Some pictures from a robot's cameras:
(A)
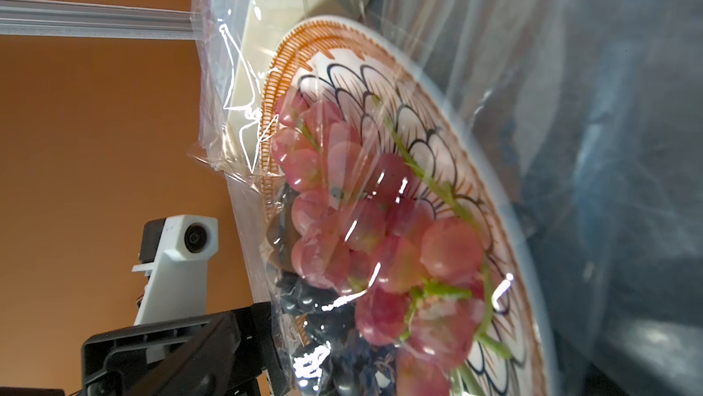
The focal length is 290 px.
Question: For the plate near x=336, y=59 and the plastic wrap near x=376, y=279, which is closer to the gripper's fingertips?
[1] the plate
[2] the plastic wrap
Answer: 2

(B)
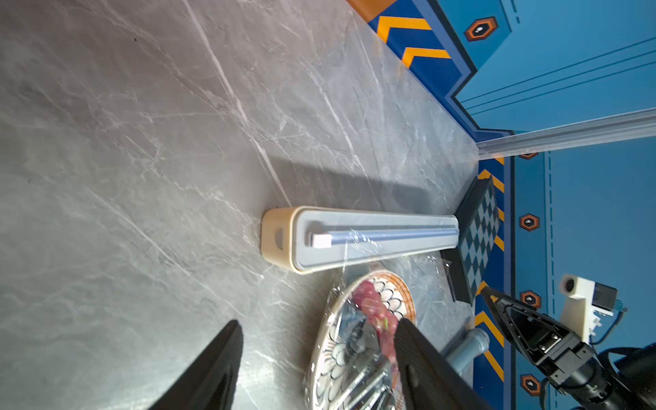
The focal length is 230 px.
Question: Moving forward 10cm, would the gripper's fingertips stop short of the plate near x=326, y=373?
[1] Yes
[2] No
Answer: 2

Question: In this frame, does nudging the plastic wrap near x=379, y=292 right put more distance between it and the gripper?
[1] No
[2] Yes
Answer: 2

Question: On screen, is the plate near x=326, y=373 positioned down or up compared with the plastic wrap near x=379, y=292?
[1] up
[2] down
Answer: 2

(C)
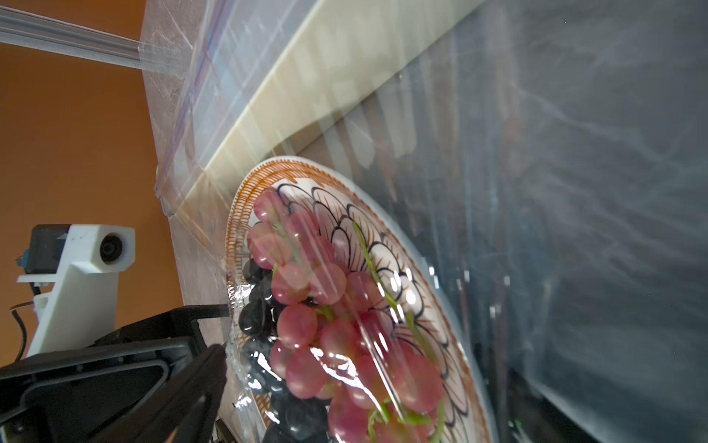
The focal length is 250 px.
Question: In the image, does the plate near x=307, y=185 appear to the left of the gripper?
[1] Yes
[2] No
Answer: 1

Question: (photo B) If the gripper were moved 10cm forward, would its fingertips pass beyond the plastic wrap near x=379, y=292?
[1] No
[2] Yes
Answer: 1

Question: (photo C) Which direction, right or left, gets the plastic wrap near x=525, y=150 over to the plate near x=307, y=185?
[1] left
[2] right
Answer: 1

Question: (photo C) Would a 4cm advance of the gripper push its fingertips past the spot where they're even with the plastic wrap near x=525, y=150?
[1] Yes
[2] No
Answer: 1

